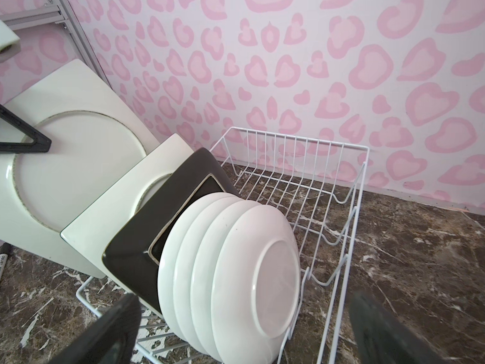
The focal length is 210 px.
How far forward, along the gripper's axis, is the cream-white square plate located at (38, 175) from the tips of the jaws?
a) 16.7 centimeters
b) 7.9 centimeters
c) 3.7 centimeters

a) 16.7 centimeters

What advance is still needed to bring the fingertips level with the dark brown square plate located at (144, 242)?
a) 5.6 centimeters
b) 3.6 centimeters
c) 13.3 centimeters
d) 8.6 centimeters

c) 13.3 centimeters

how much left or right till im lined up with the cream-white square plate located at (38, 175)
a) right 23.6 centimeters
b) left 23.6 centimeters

b) left 23.6 centimeters

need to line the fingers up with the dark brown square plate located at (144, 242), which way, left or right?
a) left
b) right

a) left

